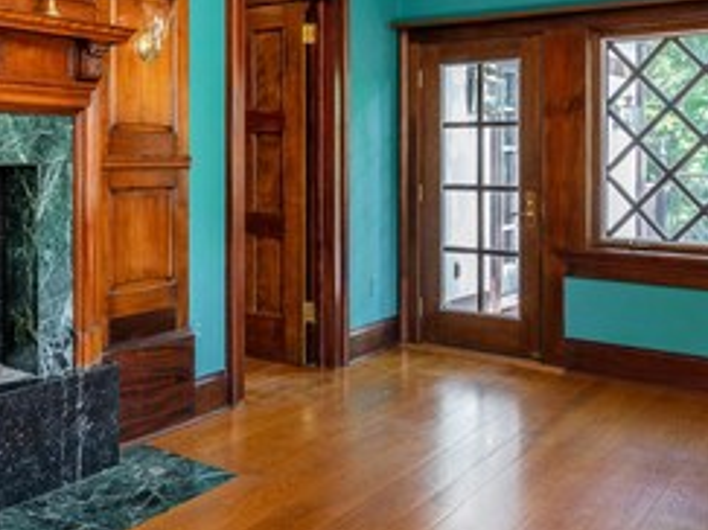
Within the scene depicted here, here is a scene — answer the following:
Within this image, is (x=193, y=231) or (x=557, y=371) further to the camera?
(x=557, y=371)

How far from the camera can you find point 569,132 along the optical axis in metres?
4.78

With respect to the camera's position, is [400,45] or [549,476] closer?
[549,476]

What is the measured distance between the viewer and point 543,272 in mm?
4957

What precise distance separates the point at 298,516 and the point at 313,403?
1268 millimetres

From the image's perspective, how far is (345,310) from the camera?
4777 mm

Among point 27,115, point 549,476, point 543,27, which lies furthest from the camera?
point 543,27

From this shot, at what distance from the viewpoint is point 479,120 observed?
16.7 feet

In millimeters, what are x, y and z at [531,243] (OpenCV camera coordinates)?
(943, -150, 4999)

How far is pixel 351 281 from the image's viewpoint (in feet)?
16.0

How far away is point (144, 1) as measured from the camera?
3.31m

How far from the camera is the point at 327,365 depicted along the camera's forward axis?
478 cm

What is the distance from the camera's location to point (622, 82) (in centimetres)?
473

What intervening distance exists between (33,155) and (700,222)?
3337 mm

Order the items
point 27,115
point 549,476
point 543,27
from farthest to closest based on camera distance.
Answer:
point 543,27 > point 549,476 > point 27,115

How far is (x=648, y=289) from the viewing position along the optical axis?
4.72 meters

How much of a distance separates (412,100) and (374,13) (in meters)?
0.59

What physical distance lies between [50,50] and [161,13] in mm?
687

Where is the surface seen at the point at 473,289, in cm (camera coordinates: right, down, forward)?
(66, 12, 524)

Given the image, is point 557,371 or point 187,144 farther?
point 557,371

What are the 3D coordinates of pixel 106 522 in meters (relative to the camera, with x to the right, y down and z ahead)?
(-0.81, 0.82, 2.76)

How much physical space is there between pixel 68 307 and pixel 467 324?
2.80 meters

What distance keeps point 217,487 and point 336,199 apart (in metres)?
1.99
